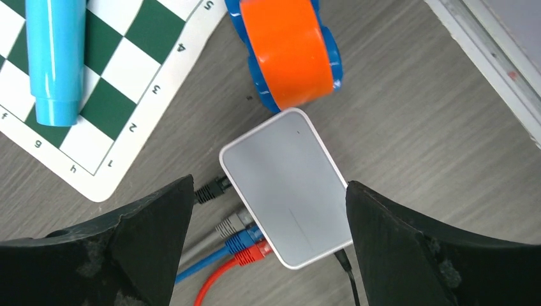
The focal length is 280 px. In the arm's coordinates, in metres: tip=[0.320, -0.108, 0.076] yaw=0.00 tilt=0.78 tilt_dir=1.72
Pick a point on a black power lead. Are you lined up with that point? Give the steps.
Black power lead: at (340, 255)
Spot straight below the gripper: (277, 170)
Offset right in the image ≈ 0.047 m
Offset up in the image ≈ -0.066 m
Image right, in the arm's axes = (cos(yaw), sin(yaw)) = (cos(0.00), sin(0.00)) = (1.000, 0.000)
Image up, in the arm's axes = (-sin(yaw), cos(yaw)) = (0.000, 1.000)
Move = offset right × image right + offset up × image up = 0.047 × (1.000, 0.000) + (-0.066) × (0.000, 1.000) = (0.047, -0.066) m
New position = tip + move = (0.320, -0.108) + (0.047, -0.066) = (0.367, -0.174) m
Distance to move = √(0.047² + (-0.066)²) = 0.081 m
Lined up (within 0.02 m)? 0.081 ≥ 0.02, so no
